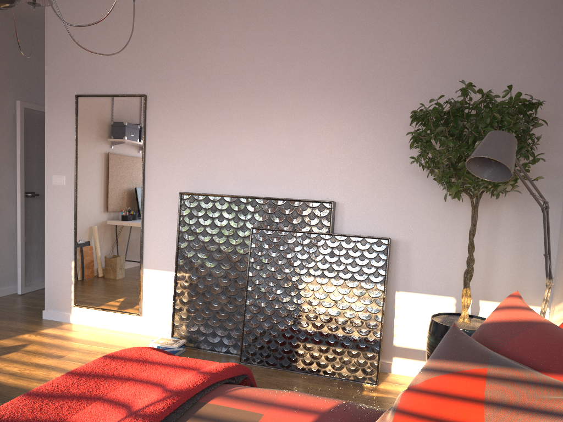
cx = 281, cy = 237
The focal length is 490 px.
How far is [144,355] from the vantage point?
202 centimetres

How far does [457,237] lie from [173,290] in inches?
86.6

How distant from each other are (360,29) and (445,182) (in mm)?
1326

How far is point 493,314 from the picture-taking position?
179 cm

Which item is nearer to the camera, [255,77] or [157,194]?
[255,77]

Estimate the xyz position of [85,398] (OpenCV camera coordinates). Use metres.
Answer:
(-0.66, 0.54, 1.63)

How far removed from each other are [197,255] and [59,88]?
1952mm

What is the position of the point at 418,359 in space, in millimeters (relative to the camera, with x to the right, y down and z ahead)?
(996, 881, 3535)

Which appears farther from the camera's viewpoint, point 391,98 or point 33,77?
point 33,77

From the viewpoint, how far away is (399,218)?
11.4 feet

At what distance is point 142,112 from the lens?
13.1 ft

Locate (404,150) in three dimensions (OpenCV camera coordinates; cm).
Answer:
(87, -61, 344)

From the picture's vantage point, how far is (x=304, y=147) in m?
3.64

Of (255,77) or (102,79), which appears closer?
(255,77)

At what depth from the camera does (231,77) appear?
3765 millimetres

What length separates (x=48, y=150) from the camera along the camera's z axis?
170 inches

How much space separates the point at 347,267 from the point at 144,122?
204cm

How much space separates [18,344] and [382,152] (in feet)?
10.3

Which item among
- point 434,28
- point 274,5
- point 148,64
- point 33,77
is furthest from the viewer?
point 33,77

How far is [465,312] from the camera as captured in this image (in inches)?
120

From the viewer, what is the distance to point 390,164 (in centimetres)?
347

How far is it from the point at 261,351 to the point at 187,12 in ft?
8.80

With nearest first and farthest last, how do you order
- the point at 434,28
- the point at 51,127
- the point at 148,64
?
the point at 434,28 → the point at 148,64 → the point at 51,127
